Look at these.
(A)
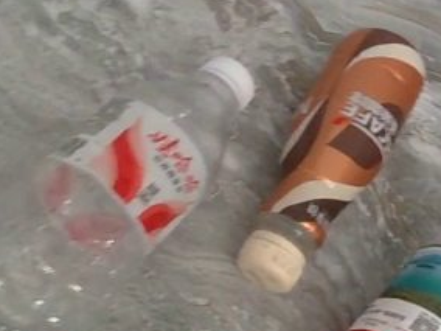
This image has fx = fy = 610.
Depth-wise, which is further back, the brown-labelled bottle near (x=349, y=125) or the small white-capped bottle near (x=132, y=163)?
the brown-labelled bottle
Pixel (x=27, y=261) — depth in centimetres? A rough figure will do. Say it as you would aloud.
twenty-two centimetres
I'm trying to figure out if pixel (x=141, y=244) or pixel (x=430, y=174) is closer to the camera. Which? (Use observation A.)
pixel (x=141, y=244)
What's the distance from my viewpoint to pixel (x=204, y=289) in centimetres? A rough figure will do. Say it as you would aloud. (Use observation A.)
thirty-one centimetres
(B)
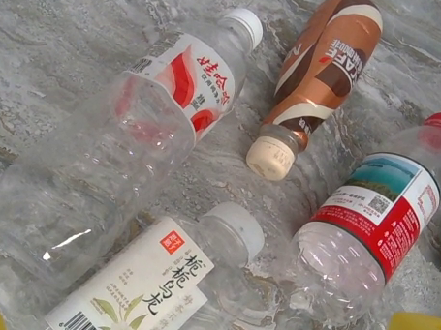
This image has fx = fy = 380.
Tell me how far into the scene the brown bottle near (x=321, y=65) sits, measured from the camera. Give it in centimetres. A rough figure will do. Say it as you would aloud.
twenty-nine centimetres
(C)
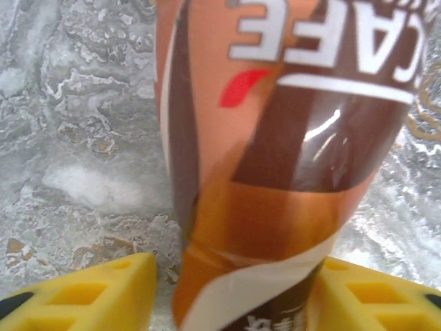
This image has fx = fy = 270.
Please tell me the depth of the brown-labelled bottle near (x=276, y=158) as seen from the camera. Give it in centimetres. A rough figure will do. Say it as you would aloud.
five centimetres
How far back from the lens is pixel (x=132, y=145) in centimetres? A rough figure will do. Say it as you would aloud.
nine centimetres
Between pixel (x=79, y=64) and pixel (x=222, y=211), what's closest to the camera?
pixel (x=222, y=211)
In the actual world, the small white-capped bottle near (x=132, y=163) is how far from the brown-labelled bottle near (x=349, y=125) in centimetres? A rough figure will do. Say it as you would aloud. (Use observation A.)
thirteen centimetres
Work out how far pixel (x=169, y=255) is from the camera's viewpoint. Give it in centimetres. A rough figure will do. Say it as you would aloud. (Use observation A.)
thirty-one centimetres
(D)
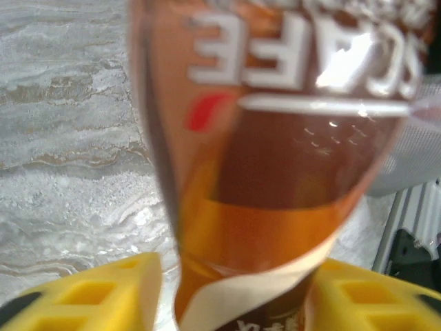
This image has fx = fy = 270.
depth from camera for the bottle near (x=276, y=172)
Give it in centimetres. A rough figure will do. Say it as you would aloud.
five centimetres
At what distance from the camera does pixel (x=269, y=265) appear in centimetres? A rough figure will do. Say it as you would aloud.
six centimetres
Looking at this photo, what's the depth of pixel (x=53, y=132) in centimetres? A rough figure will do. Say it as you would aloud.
thirty-one centimetres
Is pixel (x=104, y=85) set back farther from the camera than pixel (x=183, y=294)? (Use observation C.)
yes
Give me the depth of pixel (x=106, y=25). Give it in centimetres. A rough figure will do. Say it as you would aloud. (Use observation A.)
thirty-seven centimetres
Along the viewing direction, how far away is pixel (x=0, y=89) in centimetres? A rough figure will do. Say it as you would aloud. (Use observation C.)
nine centimetres
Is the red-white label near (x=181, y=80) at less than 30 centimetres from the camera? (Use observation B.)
yes
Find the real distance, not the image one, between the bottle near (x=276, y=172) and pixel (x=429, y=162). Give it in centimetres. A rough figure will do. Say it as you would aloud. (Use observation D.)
forty-three centimetres
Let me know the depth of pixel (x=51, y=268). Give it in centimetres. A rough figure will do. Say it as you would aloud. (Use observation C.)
nine centimetres
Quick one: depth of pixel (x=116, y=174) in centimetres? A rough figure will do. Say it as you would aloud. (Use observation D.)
thirty-two centimetres
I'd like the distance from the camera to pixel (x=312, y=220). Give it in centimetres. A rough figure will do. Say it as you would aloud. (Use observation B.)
twenty-six centimetres
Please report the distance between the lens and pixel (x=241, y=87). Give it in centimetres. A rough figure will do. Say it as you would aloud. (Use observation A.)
thirty-two centimetres
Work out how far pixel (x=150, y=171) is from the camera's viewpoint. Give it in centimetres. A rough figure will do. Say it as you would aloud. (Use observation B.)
twenty centimetres
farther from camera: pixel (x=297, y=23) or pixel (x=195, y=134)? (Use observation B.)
pixel (x=297, y=23)
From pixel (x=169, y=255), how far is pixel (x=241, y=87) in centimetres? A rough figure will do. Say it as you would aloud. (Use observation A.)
nine centimetres
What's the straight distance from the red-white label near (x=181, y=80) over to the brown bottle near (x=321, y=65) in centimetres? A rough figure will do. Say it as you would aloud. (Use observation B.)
twelve centimetres
